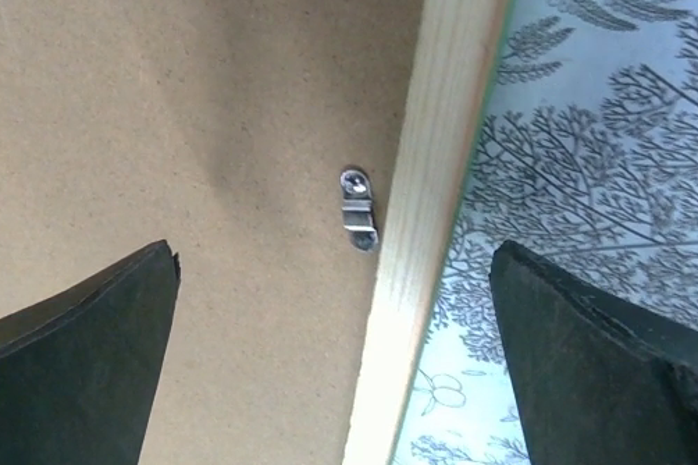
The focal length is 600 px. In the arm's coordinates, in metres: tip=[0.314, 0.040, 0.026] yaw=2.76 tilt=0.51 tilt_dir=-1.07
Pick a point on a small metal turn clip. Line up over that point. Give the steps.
Small metal turn clip: pixel (356, 206)
Going straight down, the gripper lands at: (356, 219)
Gap right in the picture ≈ 0.001 m
Gap up in the picture ≈ 0.004 m
Picture right, in the arm's axes = (cos(yaw), sin(yaw)) = (cos(2.76), sin(2.76)) = (-0.928, 0.372)
Picture up, in the arm's axes = (-sin(yaw), cos(yaw)) = (-0.372, -0.928)
Move = gap right × picture right + gap up × picture up = 0.001 × (-0.928, 0.372) + 0.004 × (-0.372, -0.928) = (-0.002, -0.003) m
New position = tip + move = (0.314, 0.040) + (-0.002, -0.003) = (0.312, 0.037) m
Length of the move = √((-0.002)² + (-0.003)²) = 0.004 m
Lined up to begin with (within 0.02 m)? 0.004 < 0.02, so yes
